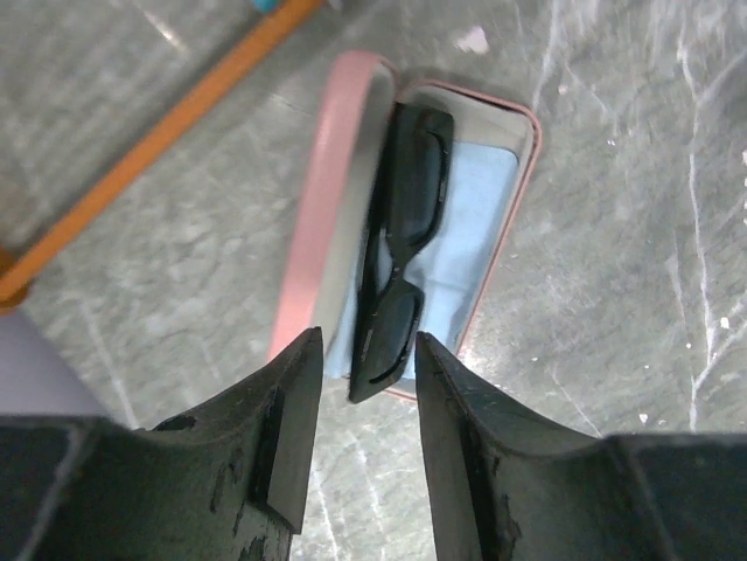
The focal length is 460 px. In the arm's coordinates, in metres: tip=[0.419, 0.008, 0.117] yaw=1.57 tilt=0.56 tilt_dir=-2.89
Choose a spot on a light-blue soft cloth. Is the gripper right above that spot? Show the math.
Light-blue soft cloth: pixel (449, 269)
Spot straight below the gripper: (402, 273)
Gap right in the image ≈ 0.022 m
Gap up in the image ≈ -0.008 m
Image right, in the arm's axes = (cos(yaw), sin(yaw)) = (cos(1.57), sin(1.57)) = (0.001, 1.000)
Image up, in the arm's axes = (-sin(yaw), cos(yaw)) = (-1.000, 0.001)
Move = gap right × image right + gap up × image up = 0.022 × (0.001, 1.000) + (-0.008) × (-1.000, 0.001) = (0.008, 0.022) m
New position = tip + move = (0.419, 0.008) + (0.008, 0.022) = (0.427, 0.030) m
Distance to move = √(0.008² + 0.022²) = 0.023 m
Lined up (within 0.02 m)? 0.023 ≥ 0.02, so no
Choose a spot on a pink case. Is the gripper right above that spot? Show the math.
Pink case: pixel (362, 92)
Spot straight below the gripper: (402, 273)
Gap right in the image ≈ -0.007 m
Gap up in the image ≈ 0.076 m
Image right, in the arm's axes = (cos(yaw), sin(yaw)) = (cos(1.57), sin(1.57)) = (0.001, 1.000)
Image up, in the arm's axes = (-sin(yaw), cos(yaw)) = (-1.000, 0.001)
Move = gap right × image right + gap up × image up = -0.007 × (0.001, 1.000) + 0.076 × (-1.000, 0.001) = (-0.076, -0.007) m
New position = tip + move = (0.419, 0.008) + (-0.076, -0.007) = (0.343, 0.001) m
Distance to move = √((-0.076)² + (-0.007)²) = 0.076 m
Lined up (within 0.02 m)? 0.076 ≥ 0.02, so no
